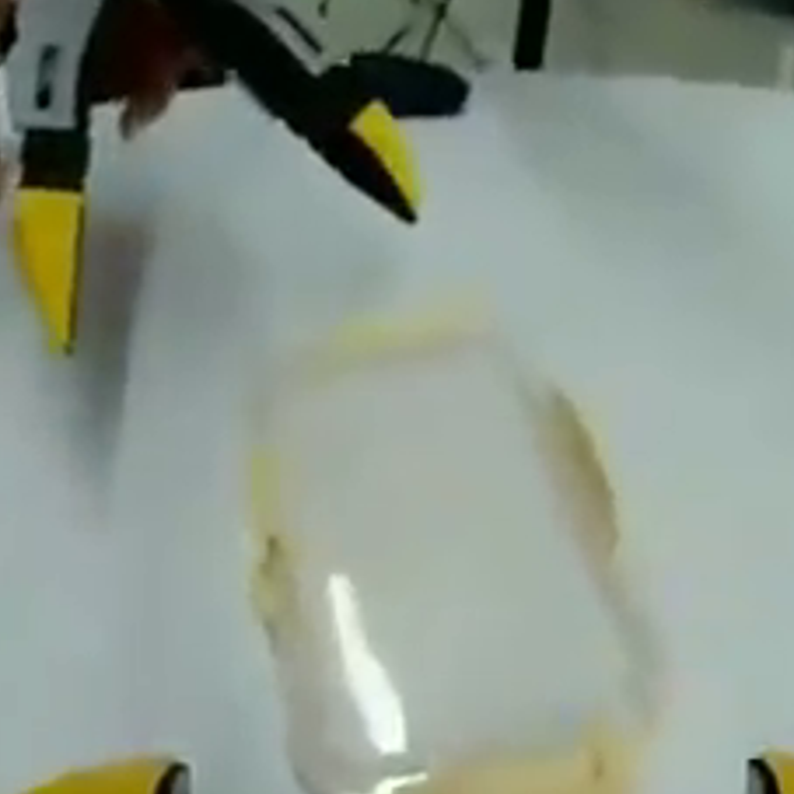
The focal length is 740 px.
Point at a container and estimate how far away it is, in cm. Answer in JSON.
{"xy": [431, 571], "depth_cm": 22.6}
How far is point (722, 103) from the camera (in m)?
0.557
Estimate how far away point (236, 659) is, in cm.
19.8
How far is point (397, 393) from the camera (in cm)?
27.9
